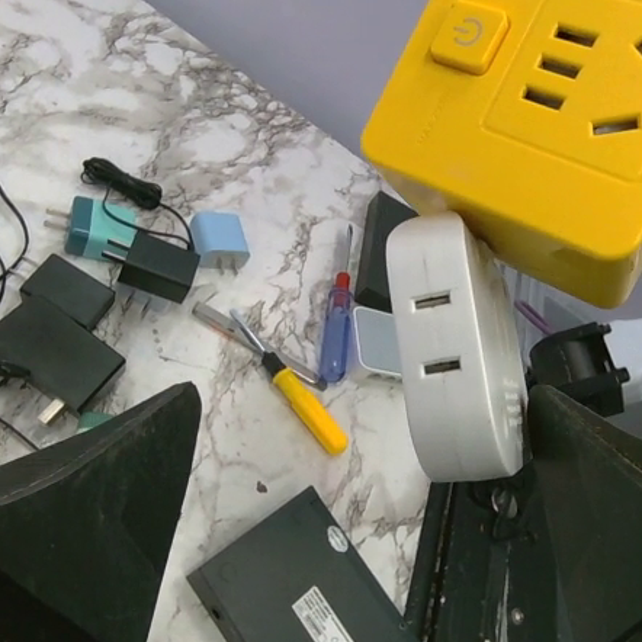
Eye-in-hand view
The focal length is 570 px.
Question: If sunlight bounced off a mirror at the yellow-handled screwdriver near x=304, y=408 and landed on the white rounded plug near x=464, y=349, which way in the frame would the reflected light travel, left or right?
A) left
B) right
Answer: B) right

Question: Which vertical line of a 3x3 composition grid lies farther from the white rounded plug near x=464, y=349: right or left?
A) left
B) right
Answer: A) left

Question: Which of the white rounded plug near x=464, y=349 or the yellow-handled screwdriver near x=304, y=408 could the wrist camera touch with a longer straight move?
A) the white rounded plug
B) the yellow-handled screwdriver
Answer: B) the yellow-handled screwdriver

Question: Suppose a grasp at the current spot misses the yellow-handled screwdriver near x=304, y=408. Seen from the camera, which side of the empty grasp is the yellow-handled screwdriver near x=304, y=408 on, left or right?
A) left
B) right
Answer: A) left

